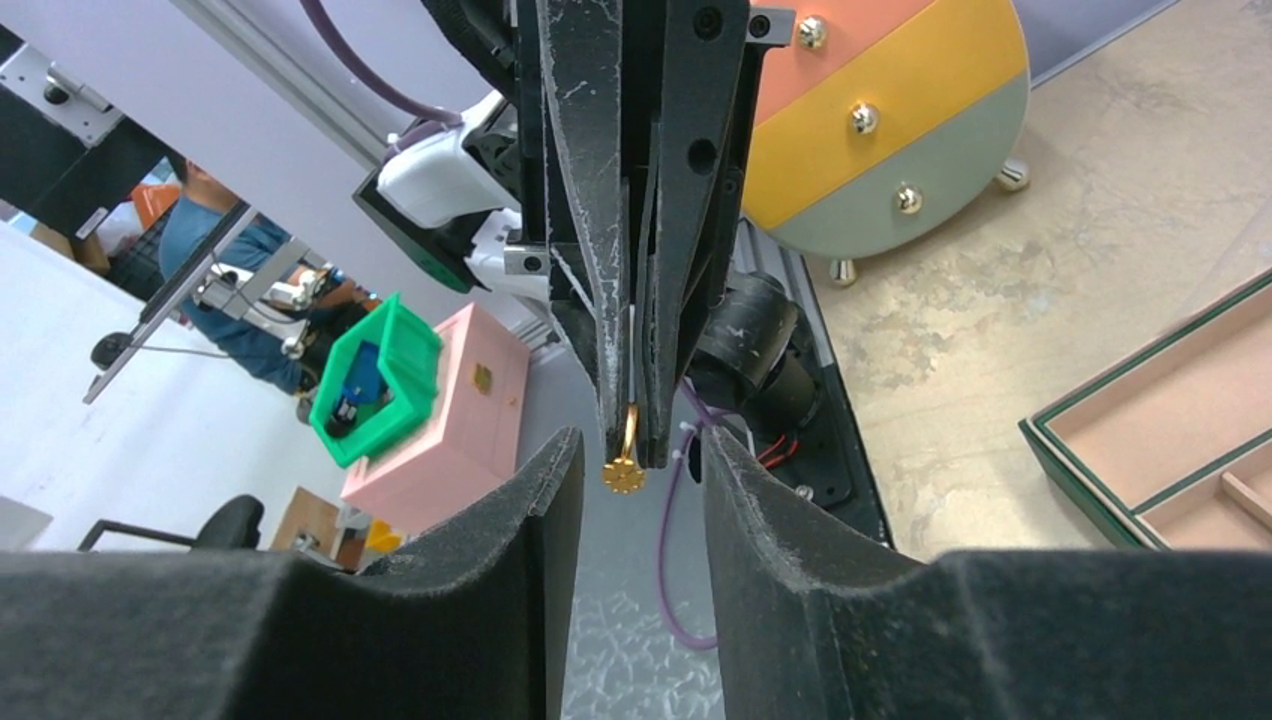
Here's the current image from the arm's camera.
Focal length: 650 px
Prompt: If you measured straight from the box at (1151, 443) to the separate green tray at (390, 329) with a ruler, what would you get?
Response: 683 mm

